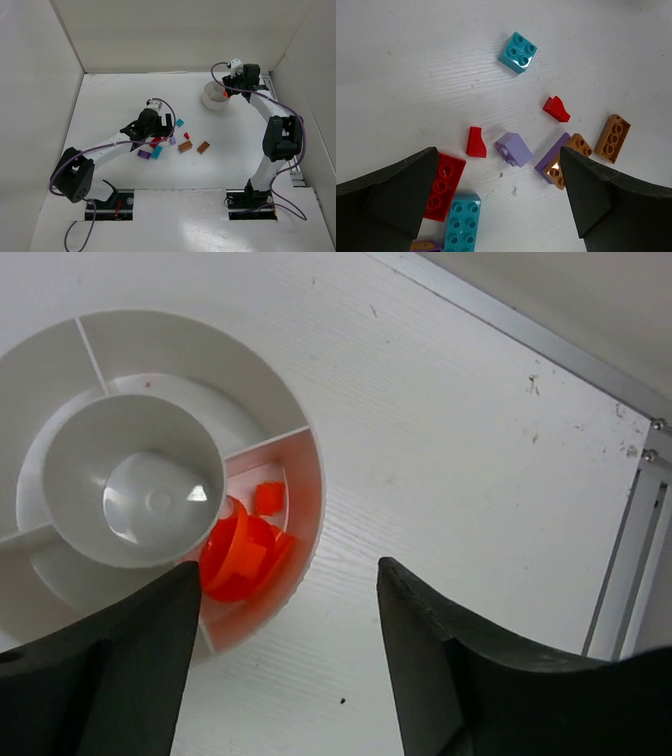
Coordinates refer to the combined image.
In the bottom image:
Input: What is the separation between the fingertips and the metal rail at 626,566? Give it in cm. Answer in JSON.
Output: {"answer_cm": 33.9}
